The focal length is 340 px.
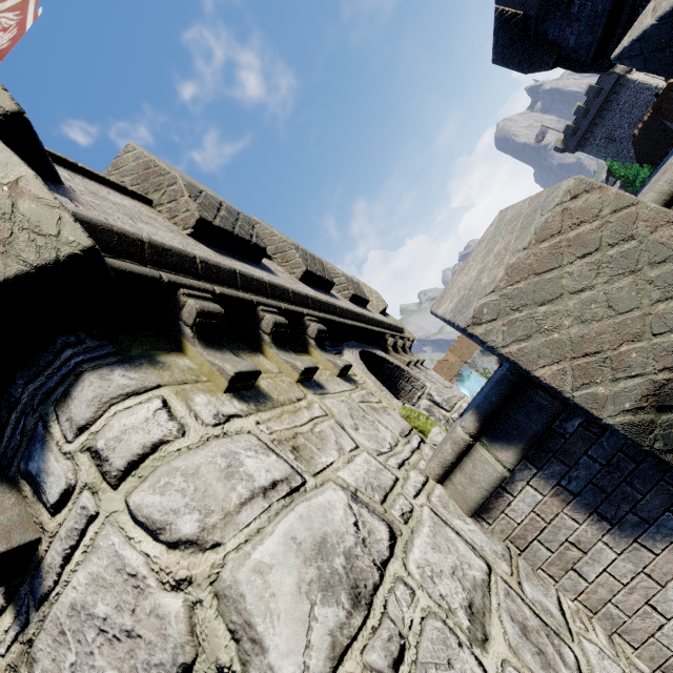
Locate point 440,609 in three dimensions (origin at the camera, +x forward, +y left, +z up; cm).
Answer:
(178, -55, -144)

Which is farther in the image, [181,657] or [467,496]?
[467,496]

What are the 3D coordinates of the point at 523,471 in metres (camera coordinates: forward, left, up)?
(2.87, -1.59, -1.15)

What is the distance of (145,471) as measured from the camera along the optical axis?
1.68m

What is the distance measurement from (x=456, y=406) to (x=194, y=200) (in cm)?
602

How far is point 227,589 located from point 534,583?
2461 mm

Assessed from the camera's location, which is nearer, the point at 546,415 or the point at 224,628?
the point at 224,628

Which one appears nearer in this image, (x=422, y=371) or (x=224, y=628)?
(x=224, y=628)

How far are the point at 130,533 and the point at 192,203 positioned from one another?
3.52m

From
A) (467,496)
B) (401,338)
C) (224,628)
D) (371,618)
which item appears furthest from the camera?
(401,338)

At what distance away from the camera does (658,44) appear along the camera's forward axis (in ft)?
9.69

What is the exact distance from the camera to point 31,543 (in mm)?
1794

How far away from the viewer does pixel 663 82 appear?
44.9 m

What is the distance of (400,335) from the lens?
949cm

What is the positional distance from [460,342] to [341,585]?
54.5m

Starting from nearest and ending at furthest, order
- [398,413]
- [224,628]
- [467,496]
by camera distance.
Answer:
[224,628], [467,496], [398,413]

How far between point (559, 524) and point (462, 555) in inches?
40.2

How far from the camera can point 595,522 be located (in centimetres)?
265

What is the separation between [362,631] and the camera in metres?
1.44

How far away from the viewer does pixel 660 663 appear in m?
2.46

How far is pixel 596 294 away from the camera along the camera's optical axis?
7.53ft

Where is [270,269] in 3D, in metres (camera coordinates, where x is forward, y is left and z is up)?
(5.45, 1.06, 1.08)

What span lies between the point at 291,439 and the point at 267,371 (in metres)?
0.92
